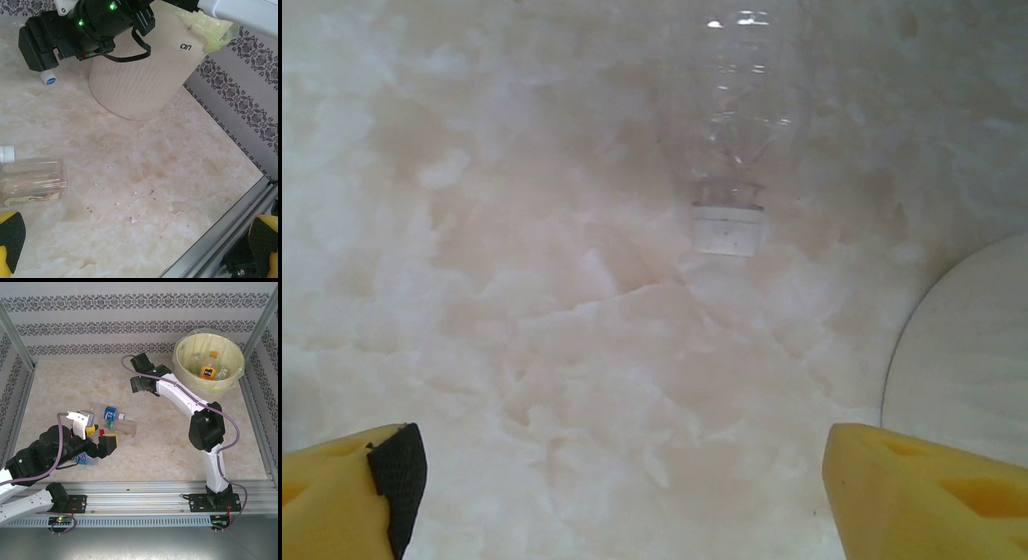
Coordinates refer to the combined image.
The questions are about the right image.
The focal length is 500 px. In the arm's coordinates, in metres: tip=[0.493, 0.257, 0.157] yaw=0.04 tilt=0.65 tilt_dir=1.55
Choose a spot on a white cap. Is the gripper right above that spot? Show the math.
White cap: pixel (728, 232)
Going straight down, the gripper lands at: (606, 397)
Offset right in the picture ≈ 0.052 m
Offset up in the picture ≈ 0.071 m
Picture right, in the arm's axes = (cos(yaw), sin(yaw)) = (cos(0.04), sin(0.04)) = (0.999, 0.040)
Picture up, in the arm's axes = (-sin(yaw), cos(yaw)) = (-0.040, 0.999)
Move = offset right * picture right + offset up * picture up = 0.052 * (0.999, 0.040) + 0.071 * (-0.040, 0.999) = (0.049, 0.073) m
Goal = tip + move = (0.493, 0.257) + (0.049, 0.073) = (0.542, 0.330) m
Distance to move = sqrt(0.049^2 + 0.073^2) = 0.088 m
Lined up (within 0.02 m)? 0.088 >= 0.02, so no
